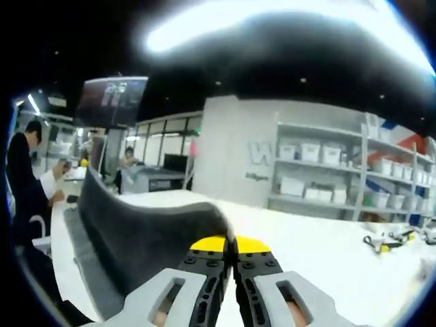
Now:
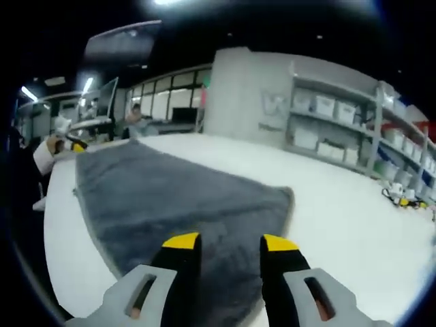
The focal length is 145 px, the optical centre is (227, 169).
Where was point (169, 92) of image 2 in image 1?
[162, 136]
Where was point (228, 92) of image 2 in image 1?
[216, 143]
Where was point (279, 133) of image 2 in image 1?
[266, 182]
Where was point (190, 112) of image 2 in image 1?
[181, 160]
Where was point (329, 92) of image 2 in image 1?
[314, 136]
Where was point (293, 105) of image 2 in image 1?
[279, 154]
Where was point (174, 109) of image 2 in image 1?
[165, 155]
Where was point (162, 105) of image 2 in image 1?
[154, 151]
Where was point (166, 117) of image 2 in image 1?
[158, 163]
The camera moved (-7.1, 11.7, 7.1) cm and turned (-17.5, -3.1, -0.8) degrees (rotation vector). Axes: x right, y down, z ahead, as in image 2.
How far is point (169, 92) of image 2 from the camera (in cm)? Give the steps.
Match in image 1: (162, 136)
Lens distortion: too large to triangulate
Estimated depth ≈ 402.8 cm
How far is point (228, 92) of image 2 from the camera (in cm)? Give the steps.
Match in image 1: (216, 143)
Lens distortion: too large to triangulate
Estimated depth ≈ 264.5 cm
